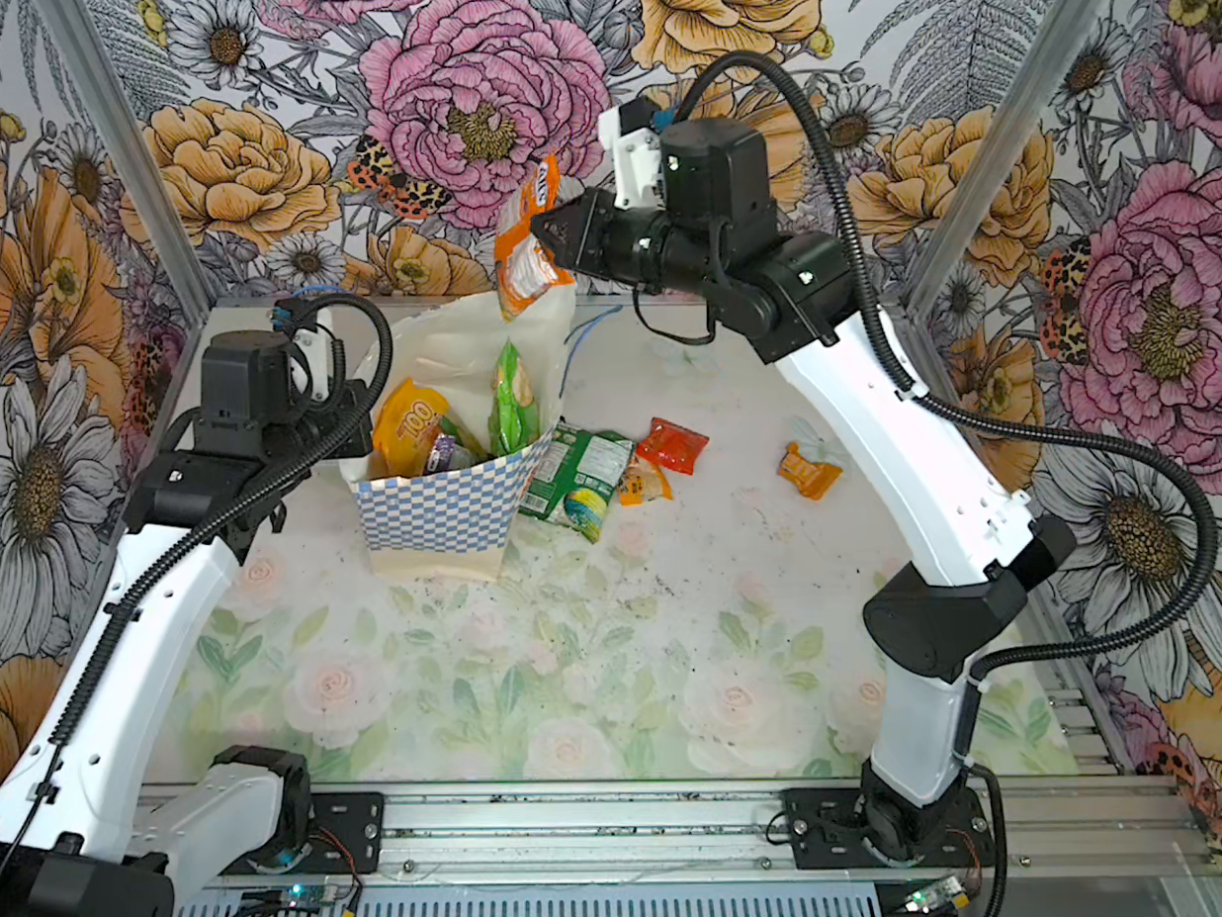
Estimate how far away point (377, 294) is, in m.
1.258
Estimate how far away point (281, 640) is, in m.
0.877
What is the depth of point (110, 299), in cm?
100.2
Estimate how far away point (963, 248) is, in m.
1.163
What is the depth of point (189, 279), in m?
1.191
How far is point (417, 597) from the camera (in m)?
0.909
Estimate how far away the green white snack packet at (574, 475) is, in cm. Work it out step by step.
Opposite edges: (554, 521), (594, 429)
Real size ≈ 13.4 cm
Size in the image = √((594 − 554)² + (521 − 429)²) = 100 px
Focal length ≈ 750 px
Distance = focal length × real size / size in the image = 750 × 13.4 / 100 = 100.5 cm
